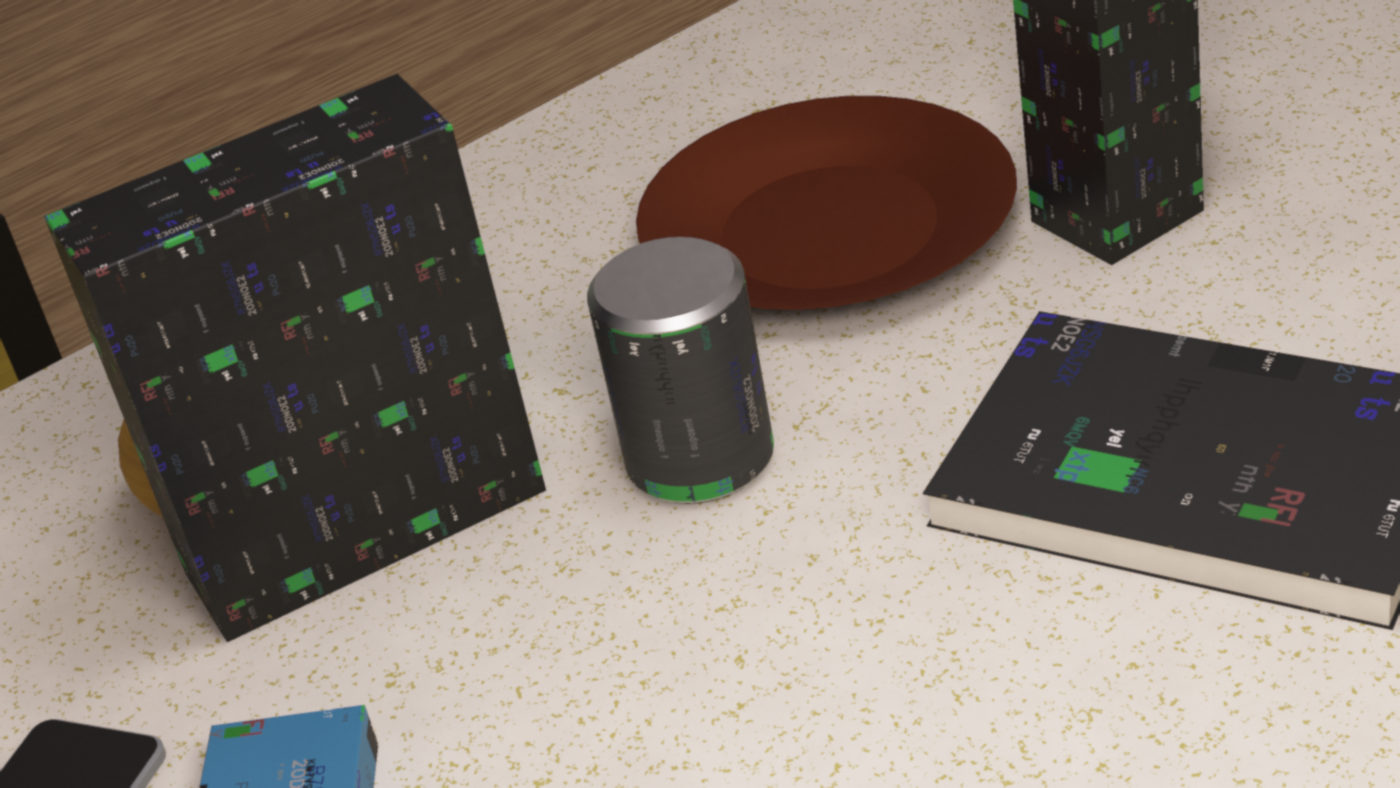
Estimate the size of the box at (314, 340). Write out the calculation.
Real size ≈ 21.9 cm
Opposite edges: (234, 139), (402, 558)
Size in the image = √((402 - 234)² + (558 - 139)²) = 451 px
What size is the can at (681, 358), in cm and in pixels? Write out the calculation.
Real size ≈ 12.6 cm
Opposite edges: (655, 240), (713, 499)
Size in the image = √((713 - 655)² + (499 - 240)²) = 265 px
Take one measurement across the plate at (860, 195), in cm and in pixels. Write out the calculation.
Real size ≈ 20.9 cm
Opposite edges: (638, 236), (1015, 167)
Size in the image = √((1015 - 638)² + (236 - 167)²) = 383 px
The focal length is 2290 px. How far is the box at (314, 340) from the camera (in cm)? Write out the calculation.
Depth = focal length × real size / size in the image = 2290 × 21.9 / 451 = 111.2 cm
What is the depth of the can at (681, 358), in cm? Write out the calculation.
Depth = focal length × real size / size in the image = 2290 × 12.6 / 265 = 108.9 cm
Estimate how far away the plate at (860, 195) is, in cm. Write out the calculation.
Depth = focal length × real size / size in the image = 2290 × 20.9 / 383 = 125.0 cm
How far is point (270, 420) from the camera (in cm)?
102.6
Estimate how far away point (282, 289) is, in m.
0.996
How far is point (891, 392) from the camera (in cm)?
114.5
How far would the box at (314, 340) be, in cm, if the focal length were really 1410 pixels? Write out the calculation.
Depth = focal length × real size / size in the image = 1410 × 21.9 / 451 = 68.5 cm
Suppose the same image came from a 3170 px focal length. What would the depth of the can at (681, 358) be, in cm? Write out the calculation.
Depth = focal length × real size / size in the image = 3170 × 12.6 / 265 = 150.7 cm
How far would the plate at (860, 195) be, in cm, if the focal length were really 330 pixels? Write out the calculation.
Depth = focal length × real size / size in the image = 330 × 20.9 / 383 = 18.0 cm
